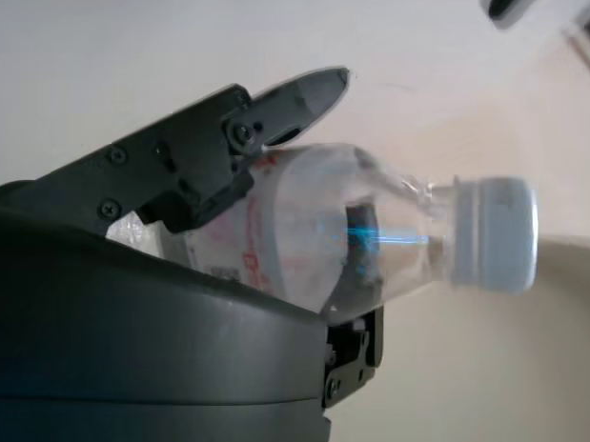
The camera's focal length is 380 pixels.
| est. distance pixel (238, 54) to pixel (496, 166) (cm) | 60 |
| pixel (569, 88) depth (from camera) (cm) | 67 |
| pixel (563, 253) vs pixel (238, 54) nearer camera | pixel (238, 54) |
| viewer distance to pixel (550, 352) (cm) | 74 |
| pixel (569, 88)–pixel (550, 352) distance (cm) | 52 |
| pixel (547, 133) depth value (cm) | 69 |
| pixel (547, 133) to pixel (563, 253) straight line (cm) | 23 |
